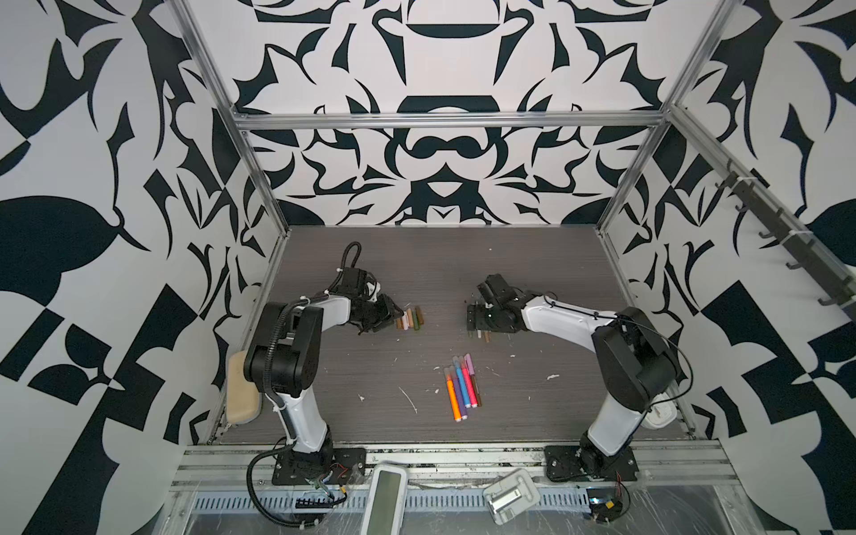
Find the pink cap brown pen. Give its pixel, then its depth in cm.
(471, 366), 89.3 cm
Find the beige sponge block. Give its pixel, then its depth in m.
(240, 409), 0.801 m
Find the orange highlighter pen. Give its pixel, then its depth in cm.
(453, 401), 83.6 cm
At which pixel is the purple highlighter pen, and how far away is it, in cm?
(457, 390), 85.1 cm
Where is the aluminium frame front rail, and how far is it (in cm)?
(426, 466), 76.3 cm
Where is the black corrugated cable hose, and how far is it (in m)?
(288, 441), 0.619 m
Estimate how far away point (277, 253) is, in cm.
122.2
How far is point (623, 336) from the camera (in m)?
0.537
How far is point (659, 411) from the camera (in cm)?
80.2
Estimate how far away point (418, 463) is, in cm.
76.2
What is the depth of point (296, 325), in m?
0.523
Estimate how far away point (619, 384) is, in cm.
49.6
